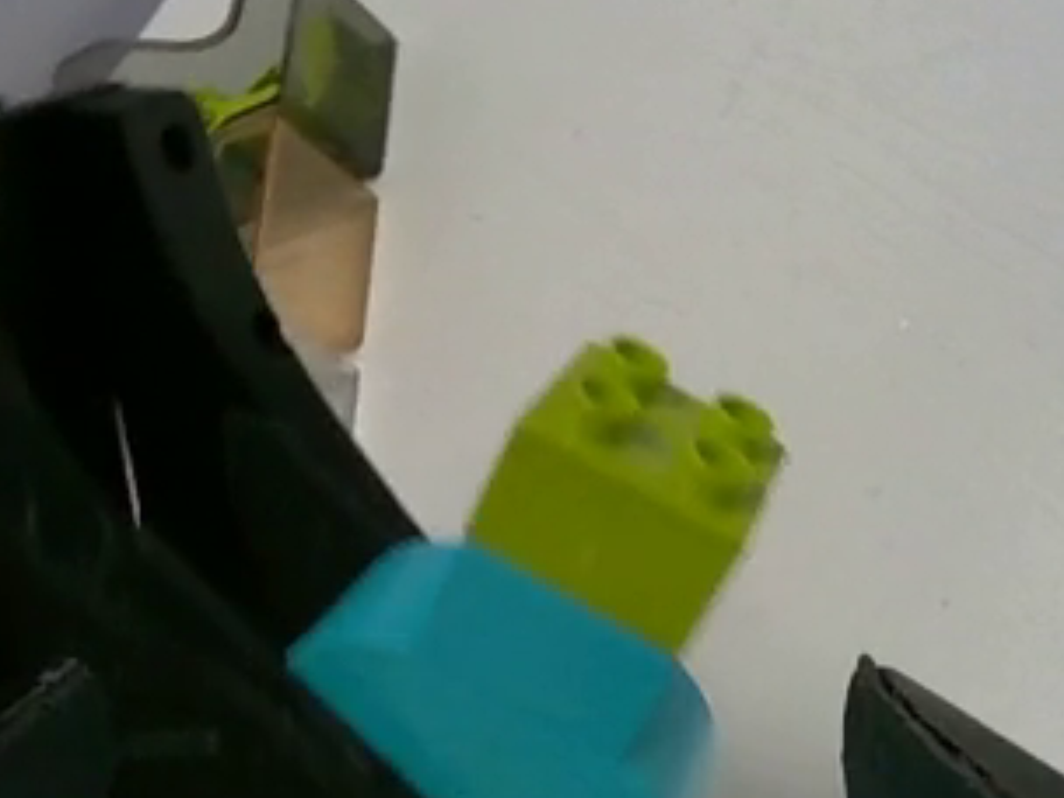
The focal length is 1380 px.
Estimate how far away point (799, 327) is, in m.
0.440
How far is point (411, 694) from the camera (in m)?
0.181
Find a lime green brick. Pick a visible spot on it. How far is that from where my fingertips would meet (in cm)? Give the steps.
Where the fingertips would meet: at (475, 695), depth: about 14.9 cm
Lime green brick: at (628, 484), depth: about 15.8 cm
Ahead = object depth - fingertip depth = 15.8 - 14.9 = 0.9 cm
Right of the fingertips: about 1.7 cm
Down from the fingertips: about -2.3 cm
Straight-line distance = sqrt(ahead^2 + right^2 + down^2) = sqrt(0.9^2 + 1.7^2 + (-2.3)^2) = 3.0 cm
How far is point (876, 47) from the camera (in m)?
0.455
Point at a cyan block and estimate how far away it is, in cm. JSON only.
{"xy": [526, 715], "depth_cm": 17.5}
